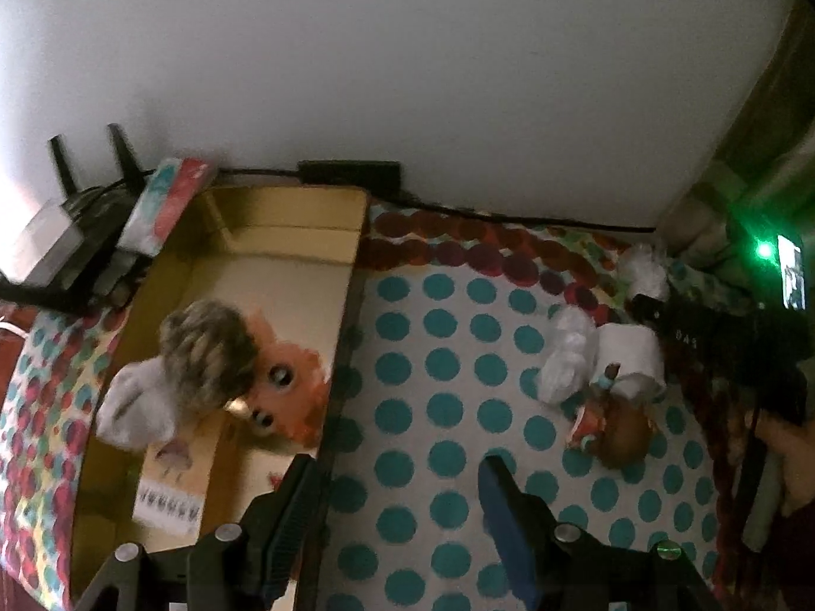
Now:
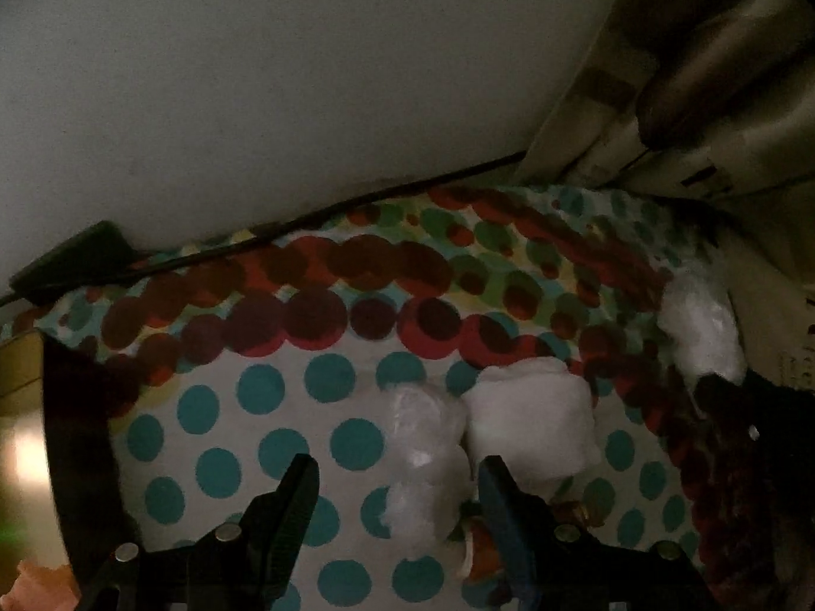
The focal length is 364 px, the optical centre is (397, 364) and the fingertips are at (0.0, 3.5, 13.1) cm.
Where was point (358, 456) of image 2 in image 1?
[527, 345]
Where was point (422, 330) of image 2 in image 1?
[577, 300]
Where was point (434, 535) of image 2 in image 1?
[559, 404]
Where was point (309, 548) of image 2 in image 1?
[482, 385]
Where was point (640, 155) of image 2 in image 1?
[726, 247]
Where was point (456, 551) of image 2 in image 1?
[568, 421]
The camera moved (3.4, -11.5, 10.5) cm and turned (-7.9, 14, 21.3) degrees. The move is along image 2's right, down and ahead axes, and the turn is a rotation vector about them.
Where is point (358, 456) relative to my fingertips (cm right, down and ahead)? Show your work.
In image 1: (527, 345)
Lens distortion: small
Without the rotation = (527, 345) rotated by (7.9, -14, -21.3) degrees = (413, 268)
Parallax in y = 268 − 456 = -188 px
Pixels from centre = 268 − 364 = -96 px
Depth = (focal length × move down − pixels from centre × move ahead) ÷ parallax = (364 × (-11.5) − (-96) × 10.5) ÷ (-188) = (-4186 − (-1008)) ÷ (-188) = -3178 ÷ (-188) = 16.9 cm
Right of the camera = (x − centre x) × depth ÷ focal length = (358 − 397) × 16.9 ÷ 364 = -1.8 cm
Down from the camera = (y − centre y) × depth ÷ focal length = (456 − 364) × 16.9 ÷ 364 = 4.3 cm
From the fingertips = (right, down, depth) − fingertips = (-1.8, 4.3, 16.9) − (0.0, 3.5, 13.1) = (-1.8, 0.8, 3.8) cm
Would the fingertips close on that exact spot? no
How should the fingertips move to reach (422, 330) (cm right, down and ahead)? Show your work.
In image 1: (577, 300)
Lens distortion: too large to triangulate
Depth ≈ 18.6 cm
Right of the camera = (x − centre x) × depth ÷ focal length = (422 − 397) × 18.6 ÷ 364 = 1.3 cm
Down from the camera = (y − centre y) × depth ÷ focal length = (330 − 364) × 18.6 ÷ 364 = -1.7 cm
From the fingertips = (right, down, depth) − fingertips = (1.3, -1.7, 18.6) − (0.0, 3.5, 13.1) = (1.3, -5.2, 5.5) cm
Would the fingertips close on that exact spot? no
